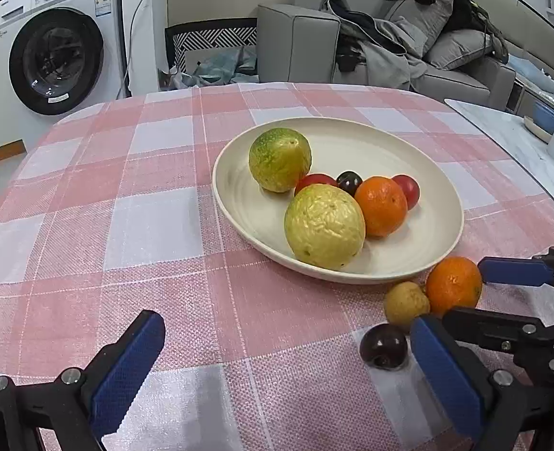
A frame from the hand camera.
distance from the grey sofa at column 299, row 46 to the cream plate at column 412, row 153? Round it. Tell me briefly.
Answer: Roughly 87 centimetres.
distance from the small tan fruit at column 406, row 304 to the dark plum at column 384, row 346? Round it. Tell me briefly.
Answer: Roughly 3 centimetres.
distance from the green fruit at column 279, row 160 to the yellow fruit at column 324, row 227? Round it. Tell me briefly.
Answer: Roughly 7 centimetres.
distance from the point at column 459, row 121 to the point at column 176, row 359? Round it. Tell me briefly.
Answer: Roughly 52 centimetres.
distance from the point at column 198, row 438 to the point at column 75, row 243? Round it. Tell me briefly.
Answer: Roughly 17 centimetres.
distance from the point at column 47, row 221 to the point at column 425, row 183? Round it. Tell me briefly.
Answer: Roughly 34 centimetres.
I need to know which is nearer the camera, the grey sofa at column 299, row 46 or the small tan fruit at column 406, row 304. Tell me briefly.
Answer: The small tan fruit sits closer.
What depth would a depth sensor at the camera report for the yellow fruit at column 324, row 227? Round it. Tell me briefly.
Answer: The camera is 15 centimetres from the yellow fruit at column 324, row 227.
